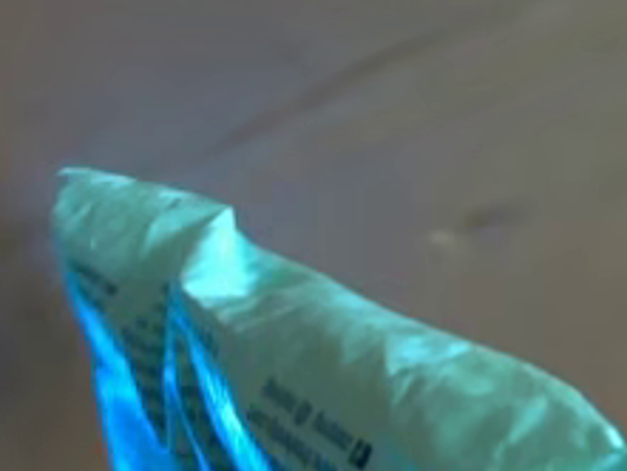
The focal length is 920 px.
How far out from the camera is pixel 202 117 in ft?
0.758

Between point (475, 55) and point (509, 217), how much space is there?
39 millimetres

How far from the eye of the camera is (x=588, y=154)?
0.682 feet

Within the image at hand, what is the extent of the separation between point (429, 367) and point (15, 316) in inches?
8.27

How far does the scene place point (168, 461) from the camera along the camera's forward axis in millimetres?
101

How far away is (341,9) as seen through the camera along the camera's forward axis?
8.38 inches

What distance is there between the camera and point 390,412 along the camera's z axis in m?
0.075

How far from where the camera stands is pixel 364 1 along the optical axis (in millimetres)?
211

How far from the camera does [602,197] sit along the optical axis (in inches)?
8.29

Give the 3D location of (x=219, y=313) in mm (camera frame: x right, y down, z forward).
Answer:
(-9, 8, 94)

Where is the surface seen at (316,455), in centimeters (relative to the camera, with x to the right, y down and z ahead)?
(0.0, 1.9, 7.8)

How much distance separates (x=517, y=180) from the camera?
214 mm

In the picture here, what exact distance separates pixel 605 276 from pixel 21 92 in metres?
0.150

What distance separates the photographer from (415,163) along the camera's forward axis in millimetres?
220

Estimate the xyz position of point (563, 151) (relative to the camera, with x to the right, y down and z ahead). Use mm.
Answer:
(58, -19, 209)

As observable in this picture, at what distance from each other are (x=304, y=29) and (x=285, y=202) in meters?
0.042
